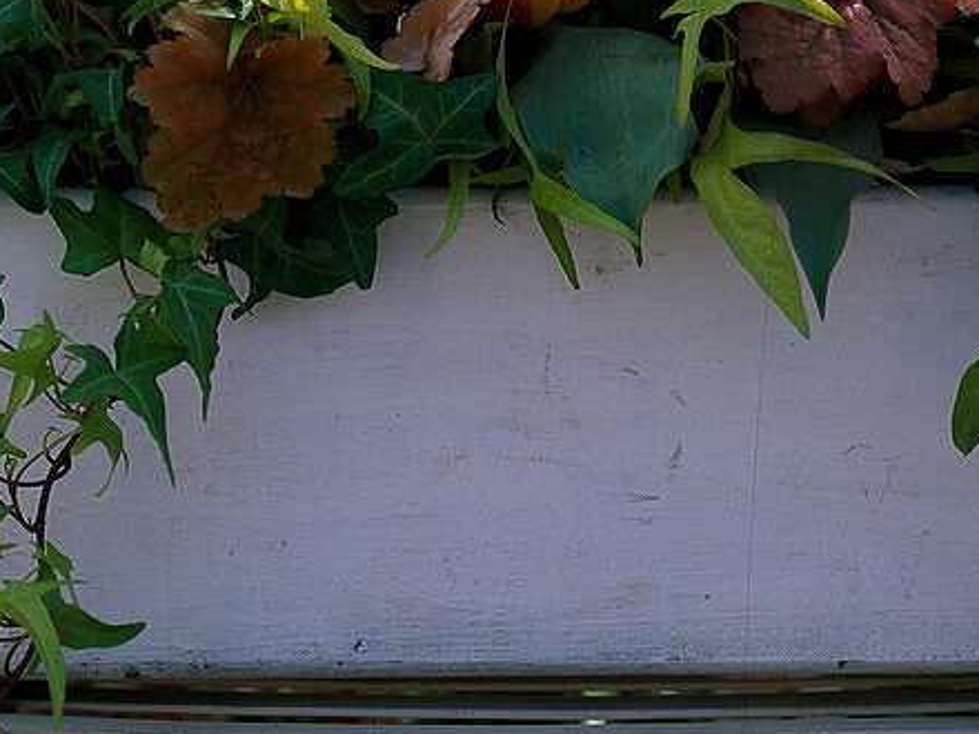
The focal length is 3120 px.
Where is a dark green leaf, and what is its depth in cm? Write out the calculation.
Position in the image: (606, 116)
Edges: (572, 27), (637, 234)
Size in pixels = sqrt((637 - 572)^2 + (234 - 27)^2) = 217 px
Physical size ≈ 7.3 cm
Depth = focal length * physical size / size in pixels = 3120 * 7.3 / 217 = 105.0 cm
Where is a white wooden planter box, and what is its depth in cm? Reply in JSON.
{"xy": [597, 472], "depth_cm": 108.4}
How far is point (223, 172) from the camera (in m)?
1.018
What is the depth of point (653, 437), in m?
1.085
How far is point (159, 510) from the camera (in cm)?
108.7
